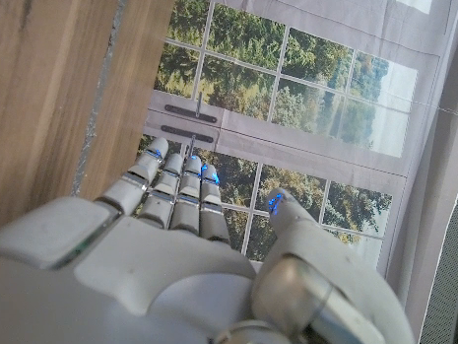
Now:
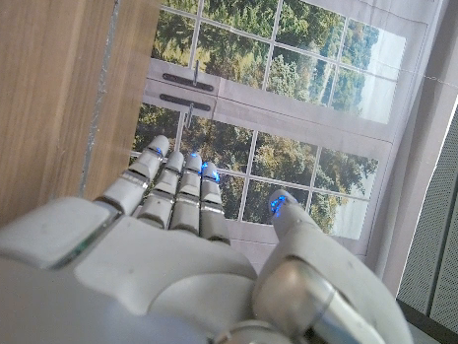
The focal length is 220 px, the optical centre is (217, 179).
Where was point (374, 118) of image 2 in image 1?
[387, 151]
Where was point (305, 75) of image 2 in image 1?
[312, 107]
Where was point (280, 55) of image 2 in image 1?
[286, 87]
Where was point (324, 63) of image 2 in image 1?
[332, 95]
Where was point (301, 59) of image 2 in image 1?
[308, 91]
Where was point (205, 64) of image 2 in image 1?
[208, 96]
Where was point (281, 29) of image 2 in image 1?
[286, 61]
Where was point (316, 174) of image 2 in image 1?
[325, 210]
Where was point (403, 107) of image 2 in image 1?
[417, 140]
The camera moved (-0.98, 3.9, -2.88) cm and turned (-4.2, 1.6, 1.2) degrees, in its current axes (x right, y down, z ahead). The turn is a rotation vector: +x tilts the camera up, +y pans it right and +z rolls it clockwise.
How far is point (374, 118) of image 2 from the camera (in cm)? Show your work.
Same point in image 1: (387, 151)
Lens distortion: small, but non-square pixels can throw off triangulation
Estimated depth ≈ 64.1 cm
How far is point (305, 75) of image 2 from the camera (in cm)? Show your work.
Same point in image 1: (312, 107)
Lens distortion: small, but non-square pixels can throw off triangulation
Estimated depth ≈ 59.5 cm
